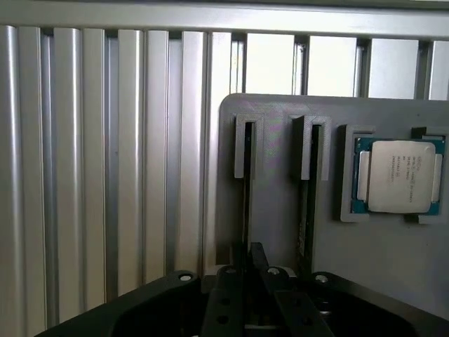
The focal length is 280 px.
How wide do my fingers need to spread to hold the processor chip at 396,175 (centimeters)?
5.2 centimeters
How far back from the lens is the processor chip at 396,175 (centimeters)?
15.8 centimeters
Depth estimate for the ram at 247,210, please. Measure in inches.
6.5 inches
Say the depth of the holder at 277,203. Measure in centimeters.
17.3 centimeters
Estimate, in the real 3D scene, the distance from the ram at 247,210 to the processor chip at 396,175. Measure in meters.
0.088 meters
